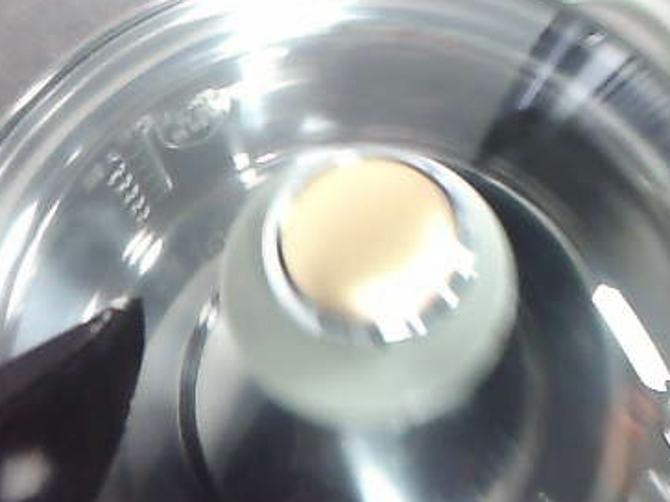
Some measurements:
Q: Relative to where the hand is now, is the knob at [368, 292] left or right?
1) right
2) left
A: 2
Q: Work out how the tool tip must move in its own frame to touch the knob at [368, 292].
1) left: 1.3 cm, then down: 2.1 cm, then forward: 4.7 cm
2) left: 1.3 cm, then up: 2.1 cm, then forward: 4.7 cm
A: 1
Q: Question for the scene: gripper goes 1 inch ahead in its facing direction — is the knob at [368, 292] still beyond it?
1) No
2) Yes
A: 2
